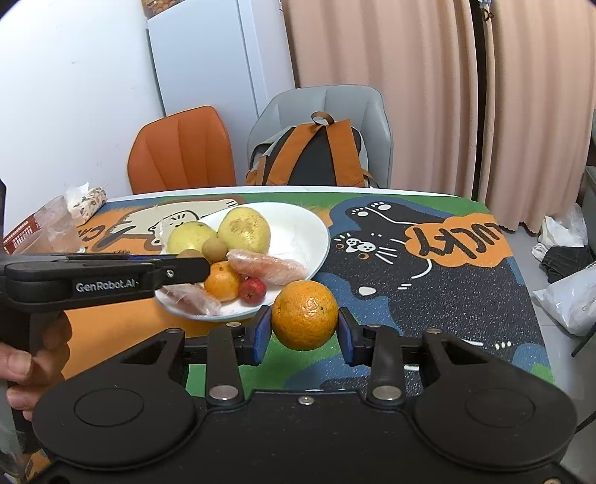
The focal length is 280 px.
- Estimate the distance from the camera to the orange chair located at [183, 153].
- Roughly 1062 mm.
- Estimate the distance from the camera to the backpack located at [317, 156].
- Roughly 712 mm.
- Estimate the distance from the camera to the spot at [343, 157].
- Roughly 682 mm.
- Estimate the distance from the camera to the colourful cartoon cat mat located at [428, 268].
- Roughly 287 mm.
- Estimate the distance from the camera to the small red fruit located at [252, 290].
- Roughly 258 mm.
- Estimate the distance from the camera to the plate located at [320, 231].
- Roughly 305 mm.
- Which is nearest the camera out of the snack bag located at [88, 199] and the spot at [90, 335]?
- The spot at [90, 335], it seems.
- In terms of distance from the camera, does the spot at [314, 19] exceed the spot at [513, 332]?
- Yep.
